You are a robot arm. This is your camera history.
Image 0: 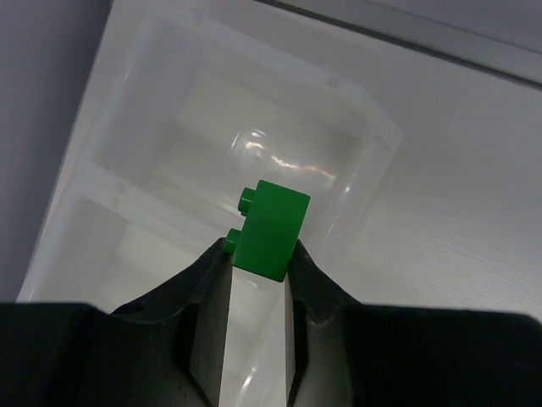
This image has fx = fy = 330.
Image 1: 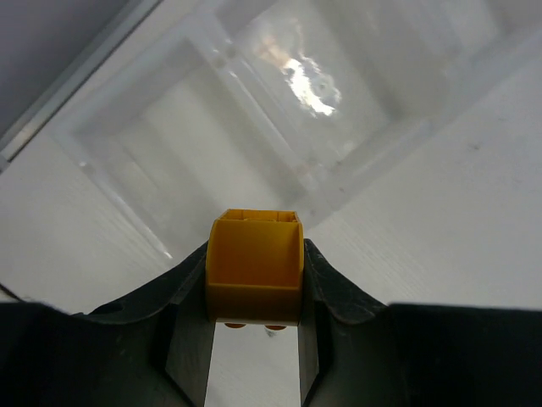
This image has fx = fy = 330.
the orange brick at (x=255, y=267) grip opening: 3 centimeters
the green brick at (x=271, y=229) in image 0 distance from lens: 12 centimeters
